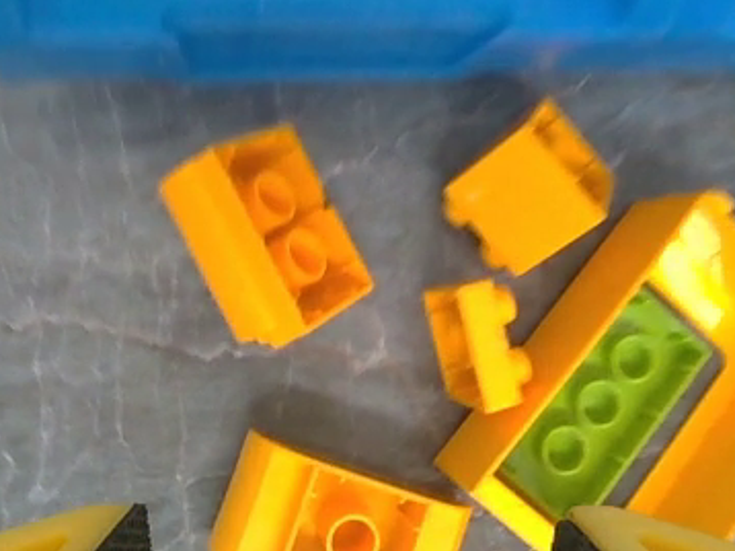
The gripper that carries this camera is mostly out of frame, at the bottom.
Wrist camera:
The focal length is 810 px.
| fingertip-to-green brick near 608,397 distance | 15.0 centimeters |
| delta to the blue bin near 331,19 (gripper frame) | 0.5 centimeters to the left, then 4.1 centimeters up, then 10.5 centimeters forward |
